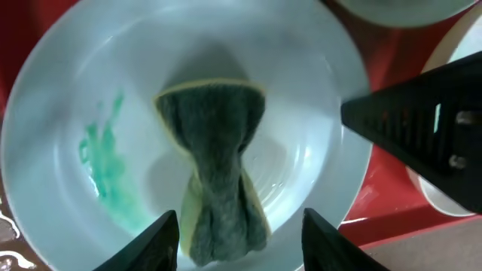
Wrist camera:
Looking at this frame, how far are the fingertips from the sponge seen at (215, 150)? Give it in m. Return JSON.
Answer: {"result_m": 0.036}
